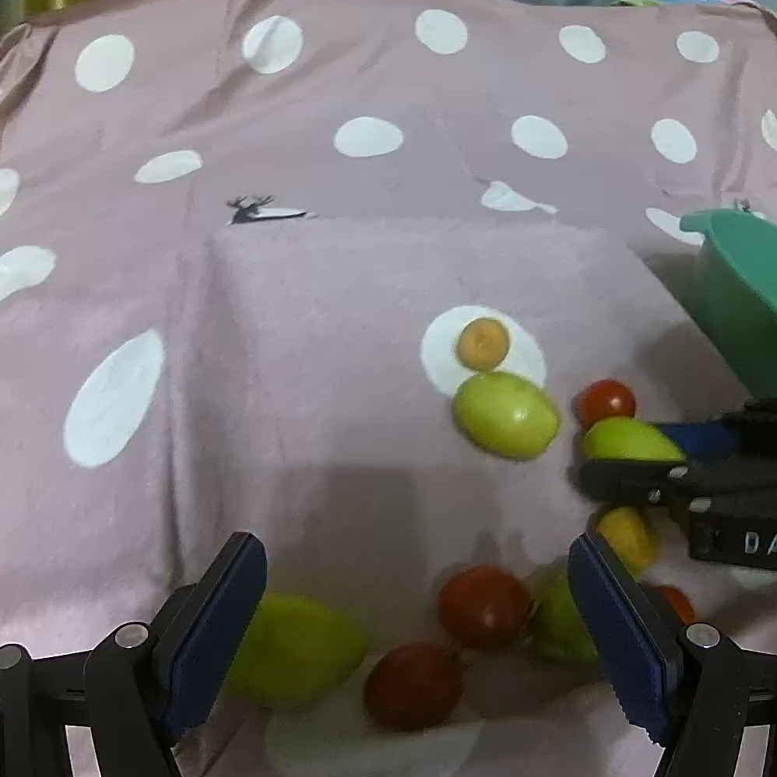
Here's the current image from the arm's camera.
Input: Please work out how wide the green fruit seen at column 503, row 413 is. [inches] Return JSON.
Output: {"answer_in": 1.8}
